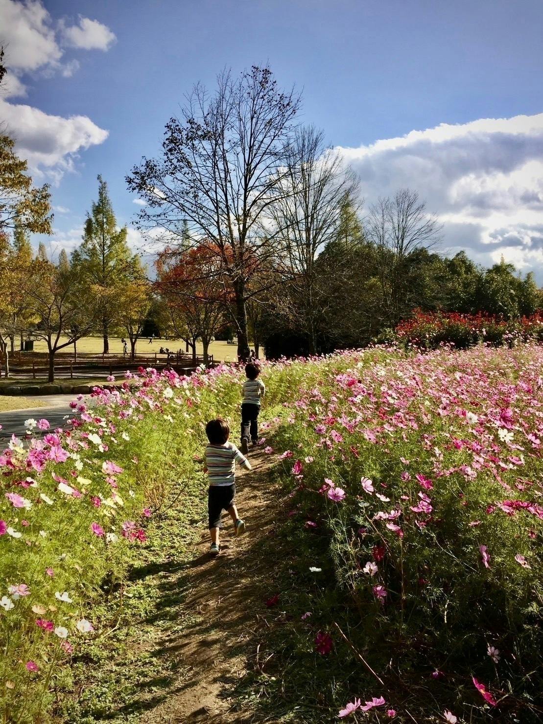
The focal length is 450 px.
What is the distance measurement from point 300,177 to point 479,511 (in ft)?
52.5

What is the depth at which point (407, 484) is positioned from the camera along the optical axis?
3.08 m

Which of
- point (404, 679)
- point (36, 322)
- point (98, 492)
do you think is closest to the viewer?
point (404, 679)

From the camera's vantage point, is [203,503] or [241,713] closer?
[241,713]

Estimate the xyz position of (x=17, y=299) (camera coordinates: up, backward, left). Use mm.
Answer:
(3180, -22828, 12995)

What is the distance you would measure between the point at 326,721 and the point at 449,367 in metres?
6.83

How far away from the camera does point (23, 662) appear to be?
2268 millimetres

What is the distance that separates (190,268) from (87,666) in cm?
1191

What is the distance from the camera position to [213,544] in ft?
13.1

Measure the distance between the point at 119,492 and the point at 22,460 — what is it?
98 centimetres

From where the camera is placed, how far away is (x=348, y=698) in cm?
223

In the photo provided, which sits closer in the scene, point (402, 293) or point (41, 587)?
point (41, 587)

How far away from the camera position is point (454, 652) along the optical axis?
7.45ft

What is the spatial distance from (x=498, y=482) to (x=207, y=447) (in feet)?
7.95

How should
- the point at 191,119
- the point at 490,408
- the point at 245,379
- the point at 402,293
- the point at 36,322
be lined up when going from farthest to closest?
the point at 36,322, the point at 402,293, the point at 191,119, the point at 245,379, the point at 490,408

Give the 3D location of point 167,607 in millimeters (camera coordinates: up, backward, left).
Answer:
(-1836, -3334, 779)

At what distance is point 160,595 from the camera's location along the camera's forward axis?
350 centimetres

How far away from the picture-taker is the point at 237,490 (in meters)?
5.38

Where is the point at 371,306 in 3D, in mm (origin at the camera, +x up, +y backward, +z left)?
(2758, -22250, -4978)

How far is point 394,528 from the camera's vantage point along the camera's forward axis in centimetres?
243

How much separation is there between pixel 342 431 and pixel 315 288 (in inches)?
493

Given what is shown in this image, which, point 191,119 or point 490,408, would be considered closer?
point 490,408

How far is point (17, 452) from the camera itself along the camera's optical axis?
3.33 metres
